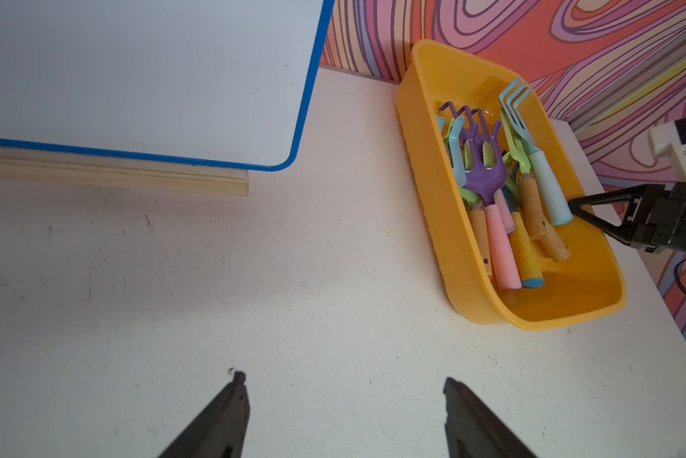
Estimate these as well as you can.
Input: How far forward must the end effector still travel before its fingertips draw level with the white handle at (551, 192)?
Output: 315 millimetres
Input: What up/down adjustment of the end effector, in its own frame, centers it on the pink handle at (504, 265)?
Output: 89 millimetres down
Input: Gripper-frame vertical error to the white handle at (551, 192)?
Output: 29 millimetres down
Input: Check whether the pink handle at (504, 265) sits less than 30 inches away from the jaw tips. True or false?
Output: true
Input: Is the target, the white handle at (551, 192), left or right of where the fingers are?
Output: right
